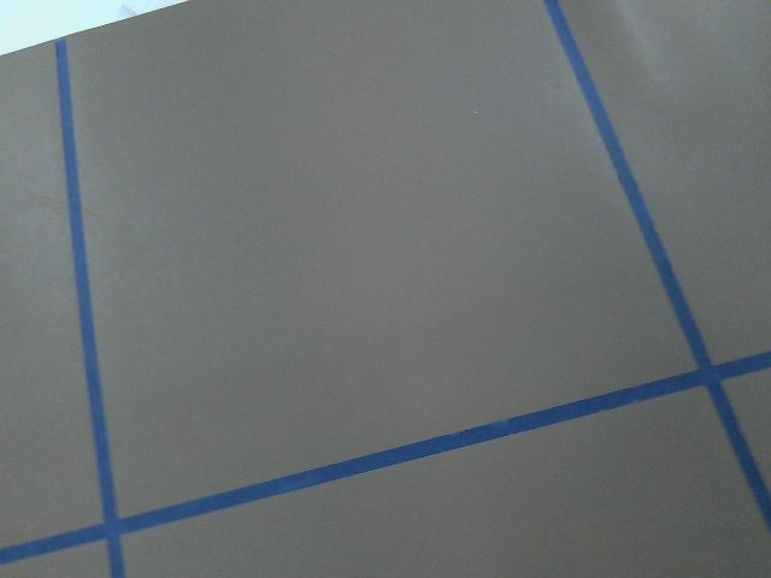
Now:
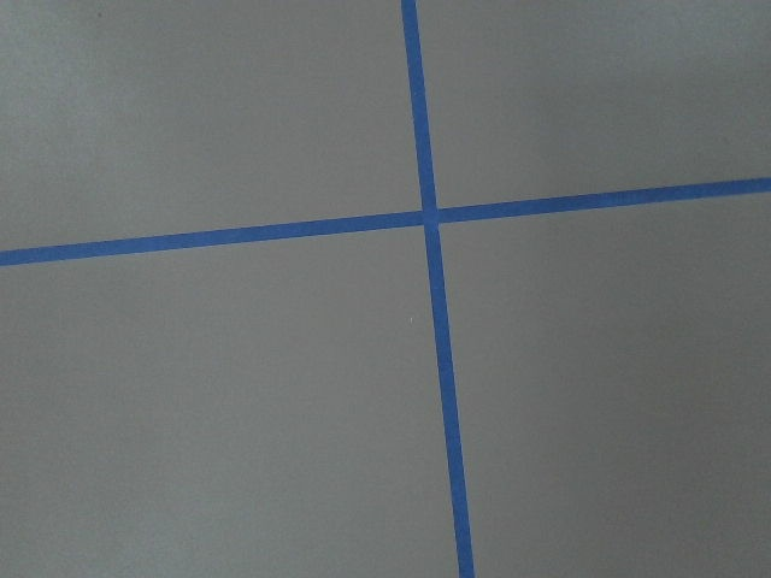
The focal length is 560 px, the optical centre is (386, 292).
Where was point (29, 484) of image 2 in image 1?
out of view
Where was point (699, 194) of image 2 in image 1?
[382, 461]
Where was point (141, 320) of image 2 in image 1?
out of view
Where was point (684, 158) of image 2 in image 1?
[363, 425]
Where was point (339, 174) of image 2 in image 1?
[35, 490]
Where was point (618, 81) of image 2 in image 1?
[290, 358]
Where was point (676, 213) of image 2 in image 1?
[361, 486]
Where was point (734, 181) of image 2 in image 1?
[416, 441]
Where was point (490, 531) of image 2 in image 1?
out of view
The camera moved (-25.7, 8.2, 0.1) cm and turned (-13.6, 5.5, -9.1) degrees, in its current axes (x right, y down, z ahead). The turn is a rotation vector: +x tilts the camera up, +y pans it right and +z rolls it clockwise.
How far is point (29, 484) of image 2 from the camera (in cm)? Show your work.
In image 1: out of view, so can't triangulate
Depth ≈ 36.9 cm
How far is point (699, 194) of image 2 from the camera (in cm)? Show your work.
In image 1: (382, 461)
Lens distortion: small
Corrected for the turn = (382, 461) rotated by (13.6, -5.5, 9.1) degrees = (314, 318)
Shift in x = 314 - 699 = -385 px
Pixels from centre = 314 - 386 = -72 px
Depth = (focal length · move right - pixels from centre · move ahead) / shift = (560 · (-25.7) - (-72) · 0.1) / (-385) = (-14392 - (-7.2)) / (-385) = -14384.8 / (-385) = 37.4 cm
